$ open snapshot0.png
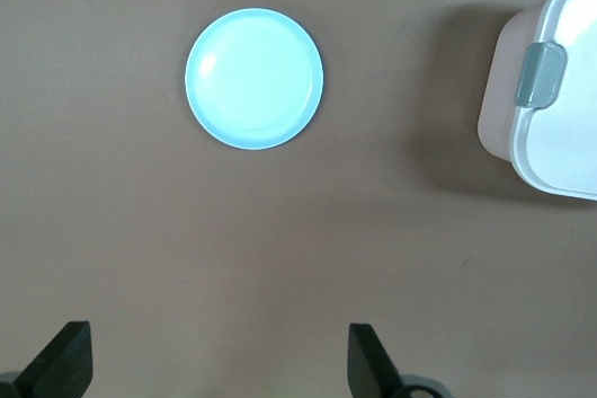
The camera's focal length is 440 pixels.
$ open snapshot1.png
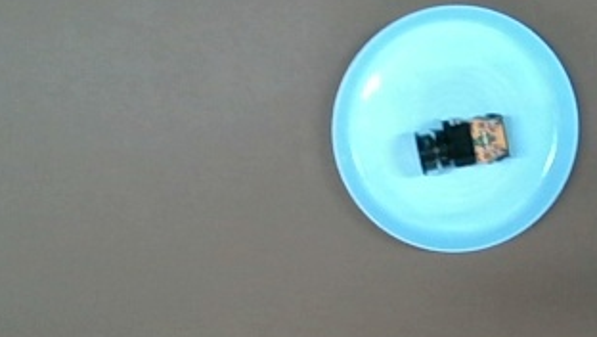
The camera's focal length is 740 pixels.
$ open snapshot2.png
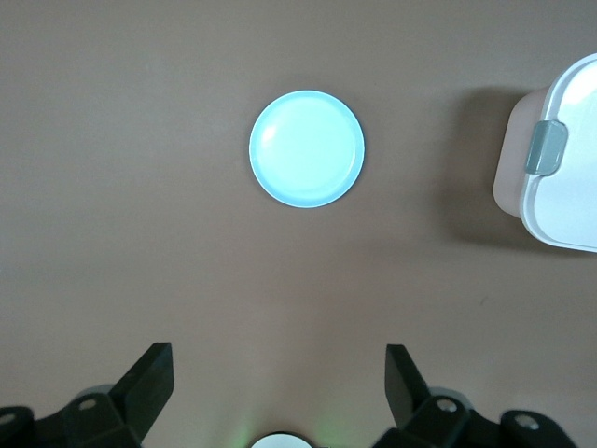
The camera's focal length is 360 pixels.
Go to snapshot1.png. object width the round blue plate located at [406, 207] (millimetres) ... 188
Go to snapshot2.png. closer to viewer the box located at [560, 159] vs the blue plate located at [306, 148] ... box
